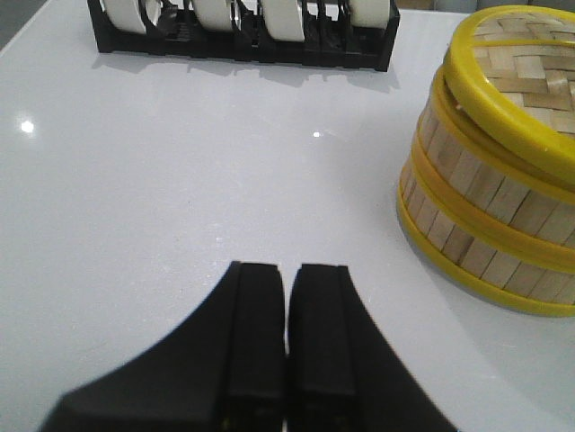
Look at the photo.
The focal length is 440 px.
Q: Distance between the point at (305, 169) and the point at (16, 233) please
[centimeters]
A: 27.0 centimeters
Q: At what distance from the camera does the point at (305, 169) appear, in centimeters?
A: 46.4 centimeters
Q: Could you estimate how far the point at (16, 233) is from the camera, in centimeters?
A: 37.6 centimeters
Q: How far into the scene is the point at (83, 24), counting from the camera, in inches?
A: 25.9 inches
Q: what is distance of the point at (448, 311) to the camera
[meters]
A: 0.352 meters
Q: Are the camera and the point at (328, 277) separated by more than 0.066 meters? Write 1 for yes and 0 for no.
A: 1
